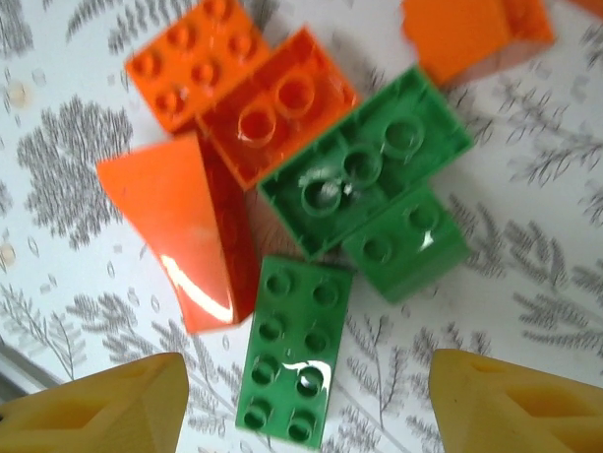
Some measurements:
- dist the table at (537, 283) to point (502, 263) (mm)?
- 14 mm
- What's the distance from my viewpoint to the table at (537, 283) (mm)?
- 135 mm
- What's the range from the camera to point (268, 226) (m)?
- 0.15 m
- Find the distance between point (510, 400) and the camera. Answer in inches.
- 3 in
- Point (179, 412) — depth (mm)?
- 90 mm
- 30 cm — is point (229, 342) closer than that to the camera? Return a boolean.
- true
